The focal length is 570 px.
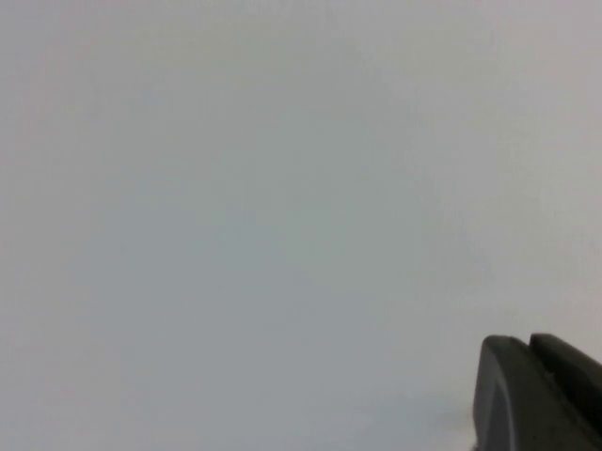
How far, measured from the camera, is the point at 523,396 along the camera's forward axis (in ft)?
0.284

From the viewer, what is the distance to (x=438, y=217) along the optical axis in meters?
0.505

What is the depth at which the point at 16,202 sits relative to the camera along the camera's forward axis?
0.535 metres

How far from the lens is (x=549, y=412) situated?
0.081m
